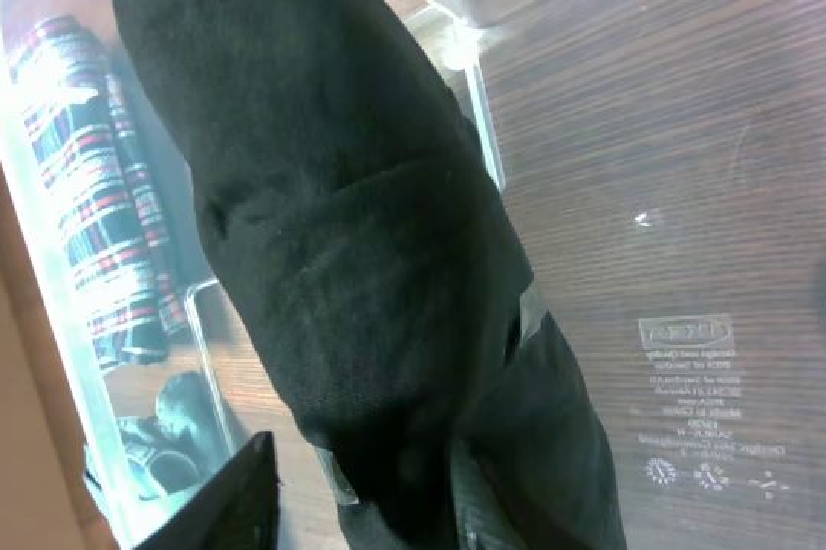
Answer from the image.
the black garment located at 364,249 sideways distance from gripper	left 2 millimetres
forward gap from the jaw tips along the gripper's pointing direction to the black garment located at 364,249	15 millimetres
the black garment located at 364,249 vertical offset from gripper line, gripper frame	up 36 millimetres
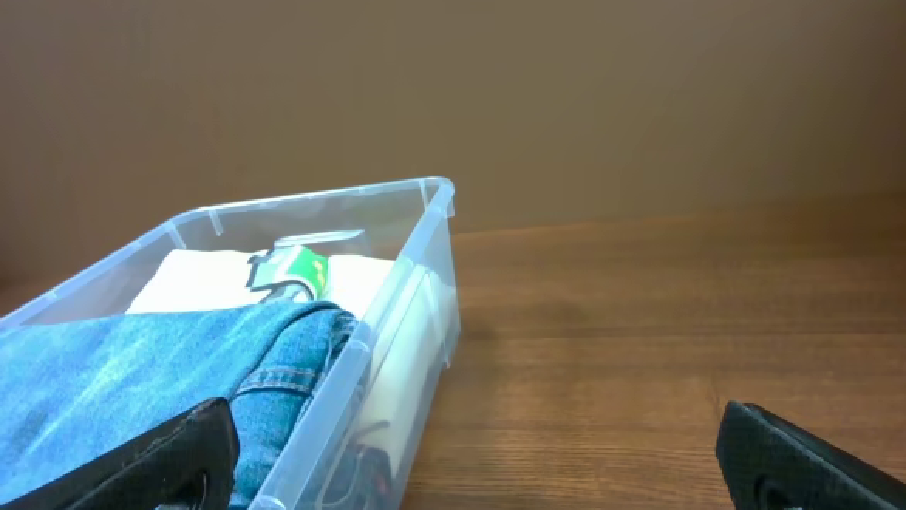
the container located at 376,220 sideways distance from gripper	left 104 millimetres
forward gap from the jaw tips along the gripper's pointing direction to the container located at 376,220	345 millimetres
